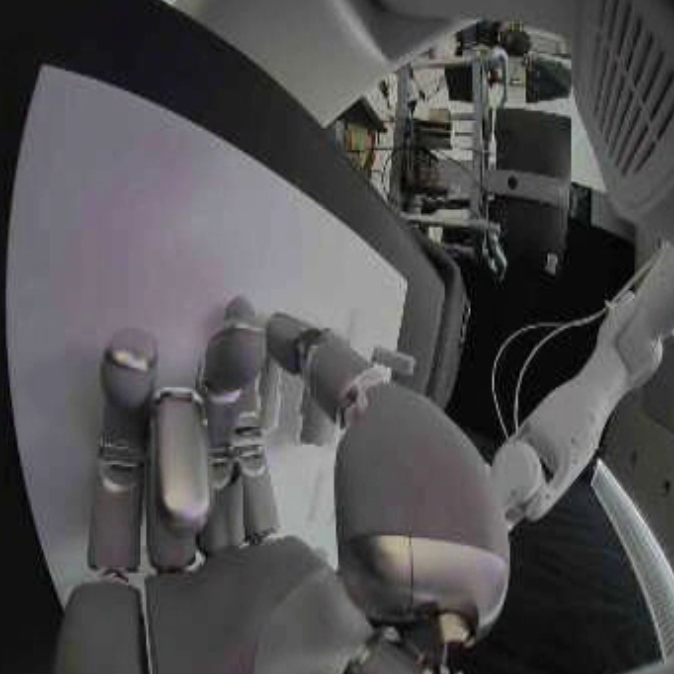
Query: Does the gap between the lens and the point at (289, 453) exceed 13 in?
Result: no
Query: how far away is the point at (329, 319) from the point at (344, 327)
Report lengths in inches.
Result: Best guess: 1.0 in.
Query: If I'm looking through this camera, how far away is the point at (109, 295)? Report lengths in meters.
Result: Its depth is about 0.074 m.
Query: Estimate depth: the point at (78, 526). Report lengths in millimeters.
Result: Close to 62 mm.
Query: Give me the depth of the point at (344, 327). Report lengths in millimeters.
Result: Roughly 227 mm.
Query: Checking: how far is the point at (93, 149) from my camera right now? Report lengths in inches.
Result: About 2.4 in from the camera.
